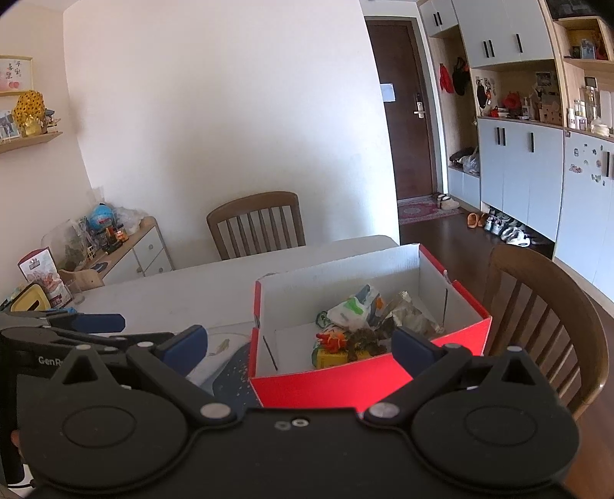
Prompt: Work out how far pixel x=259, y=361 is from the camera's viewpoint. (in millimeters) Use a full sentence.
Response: From the lens, pixel x=259, y=361 is about 301 millimeters away.

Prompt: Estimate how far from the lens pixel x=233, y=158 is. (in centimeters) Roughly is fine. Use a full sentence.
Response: The distance between the lens and pixel x=233, y=158 is 121 centimeters.

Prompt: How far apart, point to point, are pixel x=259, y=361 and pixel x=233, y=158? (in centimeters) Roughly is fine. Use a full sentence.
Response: Measured in 3D, the distance from pixel x=259, y=361 to pixel x=233, y=158 is 111 centimeters.

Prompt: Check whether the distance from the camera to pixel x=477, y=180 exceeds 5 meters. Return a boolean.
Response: False

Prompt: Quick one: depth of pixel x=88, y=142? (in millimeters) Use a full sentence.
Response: Pixel x=88, y=142 sits 1063 millimeters from the camera.

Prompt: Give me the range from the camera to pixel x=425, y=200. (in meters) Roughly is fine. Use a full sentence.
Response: The distance from the camera to pixel x=425, y=200 is 2.75 meters.

